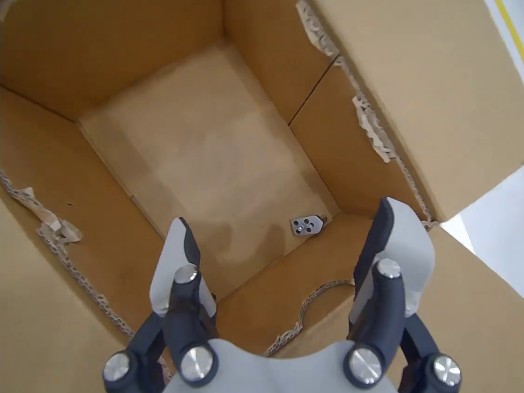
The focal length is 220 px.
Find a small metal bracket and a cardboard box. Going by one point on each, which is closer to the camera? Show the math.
Small metal bracket: pixel (310, 224), depth ≈ 29.6 cm
Cardboard box: pixel (151, 100), depth ≈ 26.8 cm
Depths: 26.8 < 29.6
Closer: cardboard box
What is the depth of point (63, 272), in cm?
12.6
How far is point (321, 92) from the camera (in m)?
0.195
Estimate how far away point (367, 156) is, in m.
0.197
